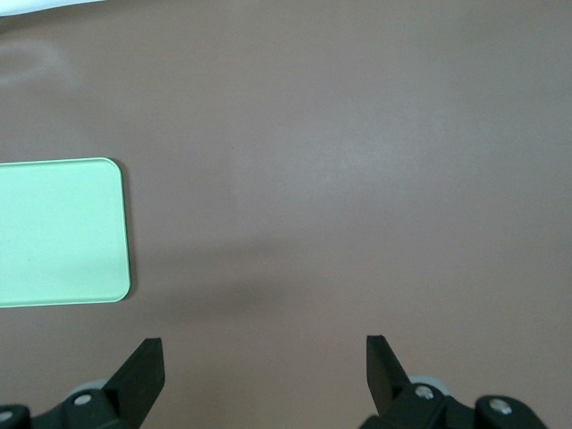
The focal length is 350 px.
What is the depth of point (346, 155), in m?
0.620
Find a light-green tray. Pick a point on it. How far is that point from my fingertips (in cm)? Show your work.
Where the fingertips would meet: pixel (265, 341), depth ≈ 16.4 cm
Light-green tray: pixel (64, 255), depth ≈ 63.8 cm
Ahead = object depth - fingertip depth = 63.8 - 16.4 = 47.4 cm
Right of the fingertips ≈ -40.5 cm
Down from the fingertips ≈ 1.3 cm
Total distance = √(ahead² + right² + down²) = √(47.4² + (-40.5)² + 1.3²) = 62.4 cm
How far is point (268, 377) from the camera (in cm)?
65.3
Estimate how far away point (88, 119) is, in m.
0.627
